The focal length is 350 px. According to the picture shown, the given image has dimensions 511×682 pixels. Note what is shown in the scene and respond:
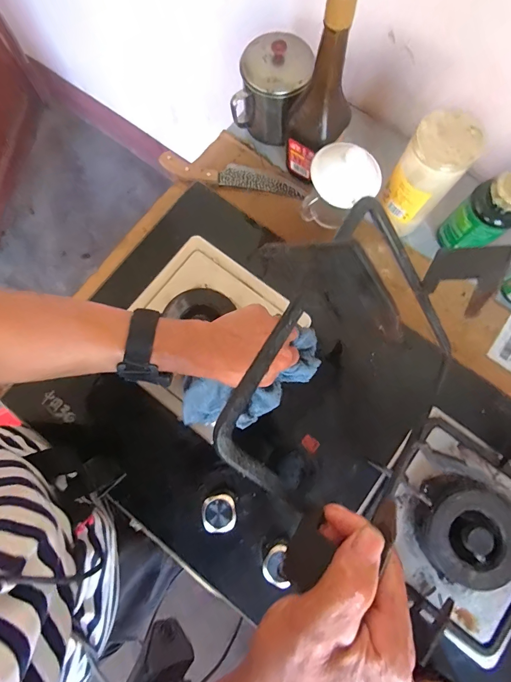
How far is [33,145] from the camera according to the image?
4.458 ft

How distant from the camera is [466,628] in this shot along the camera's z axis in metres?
0.402

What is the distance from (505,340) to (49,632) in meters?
0.675

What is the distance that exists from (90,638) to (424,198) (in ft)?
2.226

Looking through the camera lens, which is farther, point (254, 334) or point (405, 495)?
point (405, 495)

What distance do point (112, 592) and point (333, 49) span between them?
2.306 ft

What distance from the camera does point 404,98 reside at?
0.619 meters

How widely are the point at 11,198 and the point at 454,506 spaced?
5.580ft

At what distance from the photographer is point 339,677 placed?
0.166 metres

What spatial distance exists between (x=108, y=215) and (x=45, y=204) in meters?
0.238

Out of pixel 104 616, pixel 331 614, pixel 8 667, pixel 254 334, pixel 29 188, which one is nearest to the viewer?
pixel 331 614

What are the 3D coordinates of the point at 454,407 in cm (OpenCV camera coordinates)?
(28.0, 9.3, 48.8)

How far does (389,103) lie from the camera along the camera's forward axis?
2.075 ft

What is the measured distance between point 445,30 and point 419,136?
0.400 m

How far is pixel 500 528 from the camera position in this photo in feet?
1.290

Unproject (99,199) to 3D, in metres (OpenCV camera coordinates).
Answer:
(-0.653, -0.594, 1.456)

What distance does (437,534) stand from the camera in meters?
0.395

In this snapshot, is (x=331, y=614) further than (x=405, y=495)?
No

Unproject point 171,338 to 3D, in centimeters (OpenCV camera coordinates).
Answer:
(-7.7, -0.2, 31.8)

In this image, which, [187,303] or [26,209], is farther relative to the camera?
[26,209]

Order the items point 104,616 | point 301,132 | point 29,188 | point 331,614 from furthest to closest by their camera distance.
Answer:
point 29,188, point 301,132, point 104,616, point 331,614

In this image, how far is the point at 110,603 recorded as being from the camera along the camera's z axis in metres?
0.412

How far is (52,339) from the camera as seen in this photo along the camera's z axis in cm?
27.7
